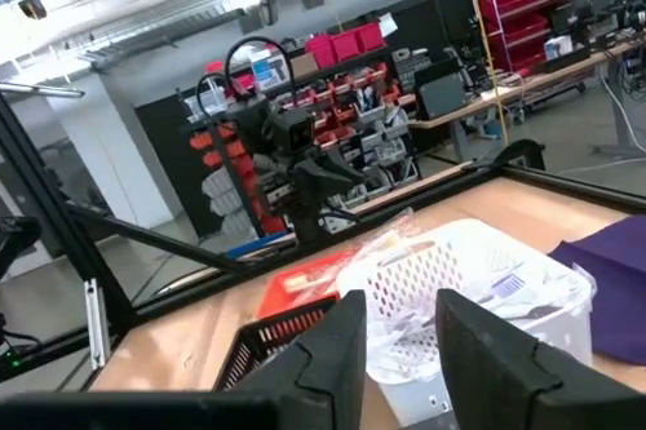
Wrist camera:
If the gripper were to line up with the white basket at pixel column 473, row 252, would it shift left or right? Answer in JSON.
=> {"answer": "right"}
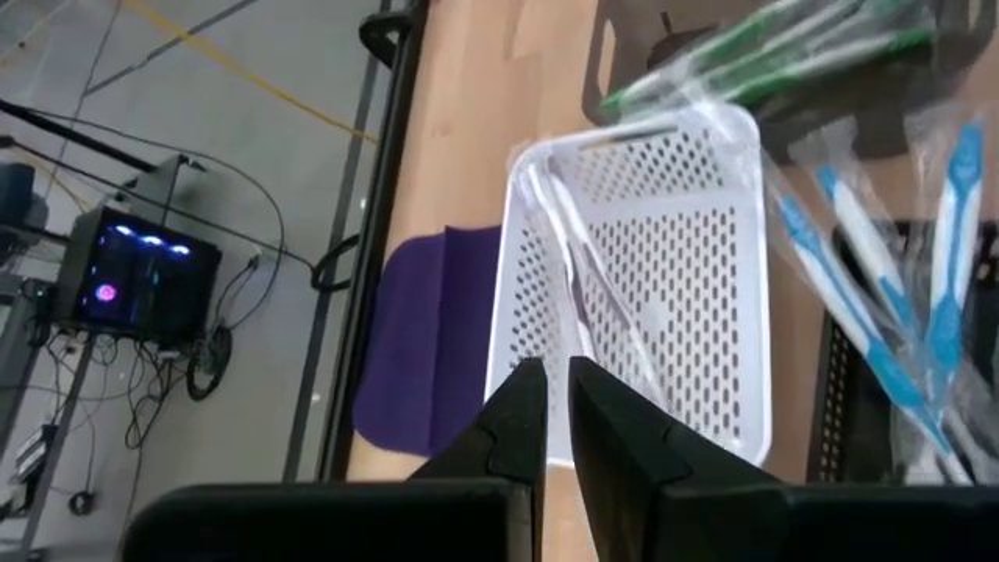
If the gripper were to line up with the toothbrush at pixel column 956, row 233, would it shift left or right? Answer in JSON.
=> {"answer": "right"}
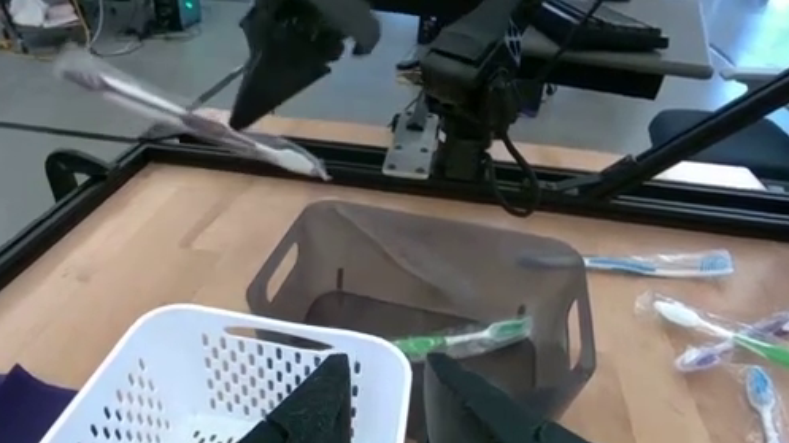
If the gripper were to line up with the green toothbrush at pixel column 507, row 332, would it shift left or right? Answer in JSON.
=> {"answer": "right"}
